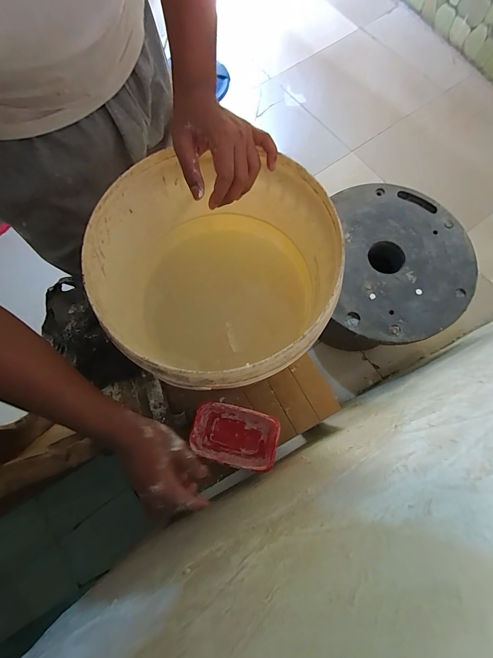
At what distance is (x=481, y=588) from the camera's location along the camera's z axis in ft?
0.421

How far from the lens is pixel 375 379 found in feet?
3.642

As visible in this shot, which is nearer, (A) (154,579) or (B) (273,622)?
(B) (273,622)

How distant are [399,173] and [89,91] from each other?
5.840ft

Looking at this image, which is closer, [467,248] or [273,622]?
[273,622]

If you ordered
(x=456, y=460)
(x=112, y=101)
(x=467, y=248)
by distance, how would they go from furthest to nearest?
1. (x=467, y=248)
2. (x=112, y=101)
3. (x=456, y=460)

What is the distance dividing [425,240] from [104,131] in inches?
33.72

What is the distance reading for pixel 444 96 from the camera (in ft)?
5.269

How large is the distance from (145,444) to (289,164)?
392 mm

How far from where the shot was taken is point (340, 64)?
5.404 feet

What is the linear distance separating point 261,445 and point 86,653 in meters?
0.407

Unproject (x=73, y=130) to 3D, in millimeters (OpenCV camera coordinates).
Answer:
(-241, -277, 427)

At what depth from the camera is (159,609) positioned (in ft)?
0.883

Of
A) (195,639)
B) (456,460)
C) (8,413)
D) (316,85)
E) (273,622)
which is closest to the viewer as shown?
(273,622)

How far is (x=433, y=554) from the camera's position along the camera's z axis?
163 mm

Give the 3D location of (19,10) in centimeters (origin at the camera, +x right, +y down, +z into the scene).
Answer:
(-15.1, -21.1, 20.3)

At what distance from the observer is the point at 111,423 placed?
36.5 centimetres

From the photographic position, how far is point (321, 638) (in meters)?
0.148

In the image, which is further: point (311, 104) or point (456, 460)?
point (311, 104)

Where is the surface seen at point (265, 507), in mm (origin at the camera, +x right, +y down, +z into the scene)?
(24, 236, 402)

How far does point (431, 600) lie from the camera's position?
0.135m

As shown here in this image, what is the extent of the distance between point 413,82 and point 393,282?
134.0 centimetres

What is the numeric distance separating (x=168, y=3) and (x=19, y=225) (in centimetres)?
38.1
